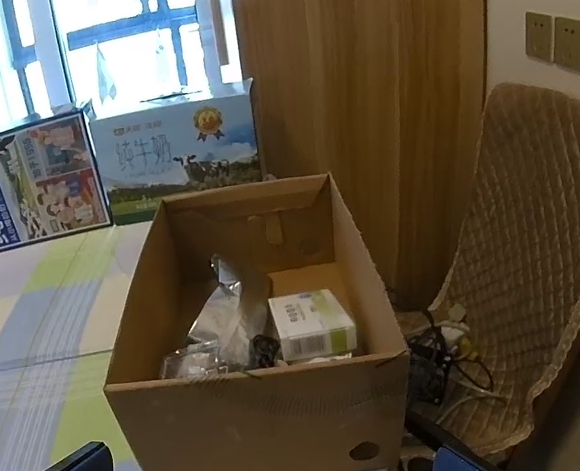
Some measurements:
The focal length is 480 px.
> Looking at this photo, is pixel (42, 67) or pixel (183, 451) farther from where the picture was taken?
pixel (42, 67)
> What's the depth of pixel (185, 241) in this frame?
roughly 0.621 metres
> Which is farther out, pixel (246, 247) or pixel (0, 12)?
pixel (0, 12)
